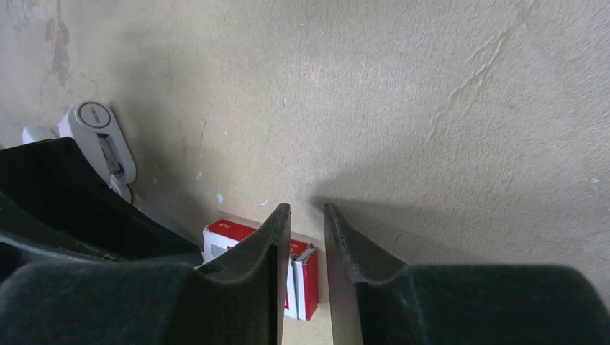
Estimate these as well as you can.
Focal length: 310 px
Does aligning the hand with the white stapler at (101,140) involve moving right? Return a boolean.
False
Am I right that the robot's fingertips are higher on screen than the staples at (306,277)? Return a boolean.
True.
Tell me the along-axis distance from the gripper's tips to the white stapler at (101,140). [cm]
Along the tool axis, the white stapler at (101,140) sits beyond the tool tip by 8.7 centimetres.
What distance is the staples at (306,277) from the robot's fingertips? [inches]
Straight-line range from the fingertips to the staples at (306,277): 1.3 inches.
